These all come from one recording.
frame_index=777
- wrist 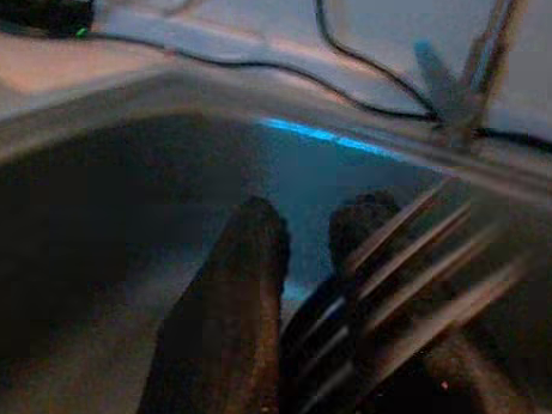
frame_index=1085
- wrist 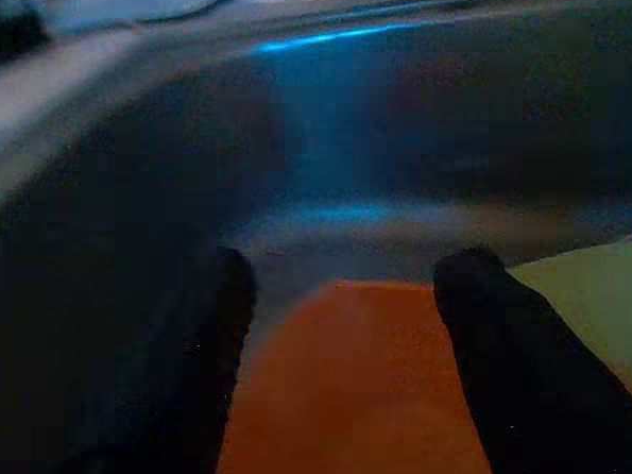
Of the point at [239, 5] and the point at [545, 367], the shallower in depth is the point at [545, 367].
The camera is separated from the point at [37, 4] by 40 cm.
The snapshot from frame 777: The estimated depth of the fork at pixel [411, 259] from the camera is 7 cm.
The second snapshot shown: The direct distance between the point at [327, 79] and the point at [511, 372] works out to 29 cm.
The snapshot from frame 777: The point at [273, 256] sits 8 cm from the camera.
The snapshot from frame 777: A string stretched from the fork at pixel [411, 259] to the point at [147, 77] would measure 39 cm.
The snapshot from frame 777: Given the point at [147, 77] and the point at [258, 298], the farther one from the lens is the point at [147, 77].
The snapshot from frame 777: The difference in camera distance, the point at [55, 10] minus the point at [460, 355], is 42 cm.
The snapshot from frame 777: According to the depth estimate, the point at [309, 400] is 6 cm from the camera.
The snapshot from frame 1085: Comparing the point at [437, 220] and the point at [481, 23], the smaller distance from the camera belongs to the point at [481, 23].
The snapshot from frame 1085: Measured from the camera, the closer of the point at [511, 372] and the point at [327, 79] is the point at [511, 372].
